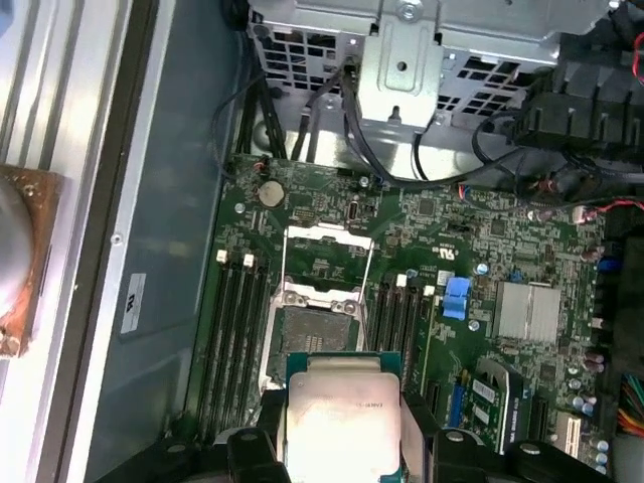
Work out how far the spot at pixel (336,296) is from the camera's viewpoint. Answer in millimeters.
It's about 302 mm away.
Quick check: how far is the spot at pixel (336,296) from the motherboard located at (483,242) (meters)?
Close to 0.123 m.
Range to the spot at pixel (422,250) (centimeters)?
Approximately 31.3 cm.
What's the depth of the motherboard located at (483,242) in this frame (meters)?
Approximately 0.313 m.
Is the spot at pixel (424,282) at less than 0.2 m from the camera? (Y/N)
N
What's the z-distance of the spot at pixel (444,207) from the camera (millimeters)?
The depth is 316 mm.
